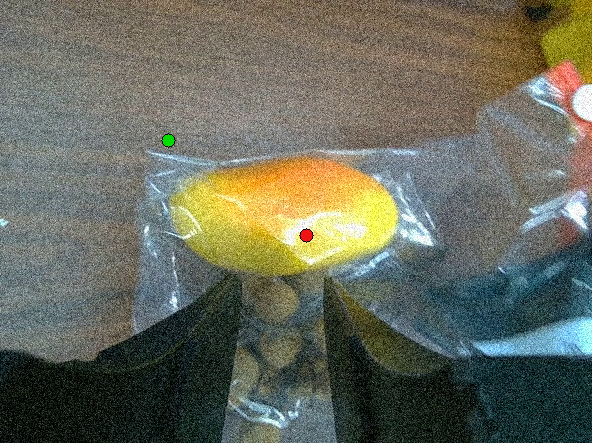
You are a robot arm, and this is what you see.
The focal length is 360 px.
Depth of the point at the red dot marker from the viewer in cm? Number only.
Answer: 16.7
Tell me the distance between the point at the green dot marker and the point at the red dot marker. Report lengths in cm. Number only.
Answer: 9.5
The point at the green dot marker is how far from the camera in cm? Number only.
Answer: 19.5
